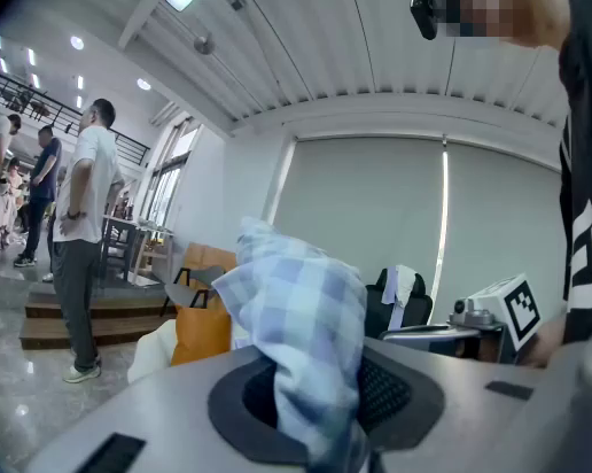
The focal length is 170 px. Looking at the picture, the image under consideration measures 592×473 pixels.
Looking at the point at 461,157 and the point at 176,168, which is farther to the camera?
the point at 176,168

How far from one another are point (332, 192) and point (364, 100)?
1.084 metres

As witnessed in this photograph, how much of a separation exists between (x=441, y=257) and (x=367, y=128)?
1.576 metres

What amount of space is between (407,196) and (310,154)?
123.3cm

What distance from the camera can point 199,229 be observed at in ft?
7.786

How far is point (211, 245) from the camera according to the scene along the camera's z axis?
7.070 feet

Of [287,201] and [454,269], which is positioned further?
[287,201]

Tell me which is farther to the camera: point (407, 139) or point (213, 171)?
point (213, 171)

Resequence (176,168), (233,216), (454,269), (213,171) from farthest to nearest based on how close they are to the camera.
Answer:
1. (176,168)
2. (213,171)
3. (233,216)
4. (454,269)

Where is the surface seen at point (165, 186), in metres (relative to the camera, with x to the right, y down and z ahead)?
(-3.516, -1.361, 4.131)

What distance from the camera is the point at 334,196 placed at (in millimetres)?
1752

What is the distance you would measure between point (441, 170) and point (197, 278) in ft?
9.434

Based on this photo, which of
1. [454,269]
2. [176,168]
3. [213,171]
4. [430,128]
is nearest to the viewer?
[454,269]

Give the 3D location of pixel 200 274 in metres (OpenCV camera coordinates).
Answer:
(-1.132, 0.435, 1.909)

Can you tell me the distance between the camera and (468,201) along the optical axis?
1125 mm

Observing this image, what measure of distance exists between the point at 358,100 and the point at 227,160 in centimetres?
192.2

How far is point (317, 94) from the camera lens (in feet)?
5.640

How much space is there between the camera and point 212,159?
266.4cm

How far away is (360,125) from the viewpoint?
169.1 cm

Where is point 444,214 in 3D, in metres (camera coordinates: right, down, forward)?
(1.329, -0.226, 1.227)

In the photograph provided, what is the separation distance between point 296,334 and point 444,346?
16.3 centimetres

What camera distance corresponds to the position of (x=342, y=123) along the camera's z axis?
1.759 metres

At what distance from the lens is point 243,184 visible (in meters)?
2.141
